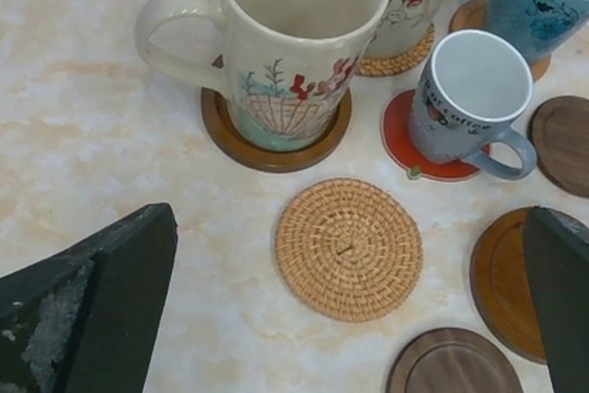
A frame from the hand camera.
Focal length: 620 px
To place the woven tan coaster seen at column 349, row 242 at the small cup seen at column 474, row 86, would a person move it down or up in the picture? up
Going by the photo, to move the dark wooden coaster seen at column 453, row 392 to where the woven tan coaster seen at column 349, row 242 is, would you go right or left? left
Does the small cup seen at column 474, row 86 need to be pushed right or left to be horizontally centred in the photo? left
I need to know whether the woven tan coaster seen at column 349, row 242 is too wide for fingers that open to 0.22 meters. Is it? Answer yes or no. no
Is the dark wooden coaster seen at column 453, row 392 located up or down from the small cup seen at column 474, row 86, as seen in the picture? down
